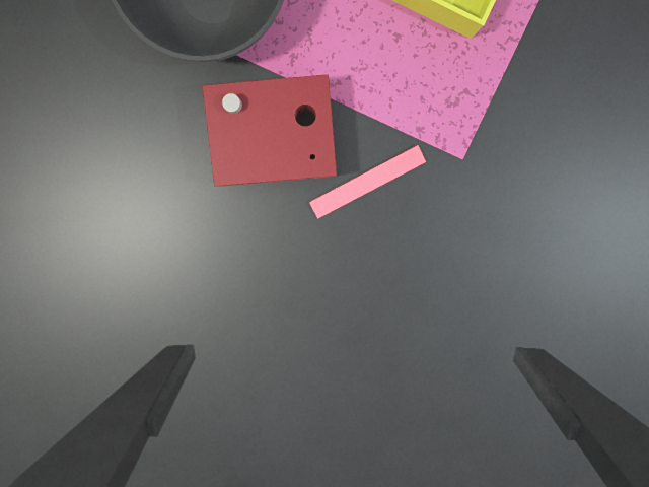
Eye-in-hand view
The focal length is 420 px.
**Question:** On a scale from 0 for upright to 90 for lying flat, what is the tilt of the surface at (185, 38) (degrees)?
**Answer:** 48 deg

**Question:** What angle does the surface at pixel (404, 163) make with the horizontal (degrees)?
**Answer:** 0 deg

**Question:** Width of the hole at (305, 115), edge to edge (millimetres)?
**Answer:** 17mm

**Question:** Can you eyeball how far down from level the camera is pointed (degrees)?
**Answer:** 82 deg

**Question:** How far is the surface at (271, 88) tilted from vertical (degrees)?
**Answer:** 90 deg

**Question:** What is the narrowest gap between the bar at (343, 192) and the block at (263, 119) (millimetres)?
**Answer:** 9mm

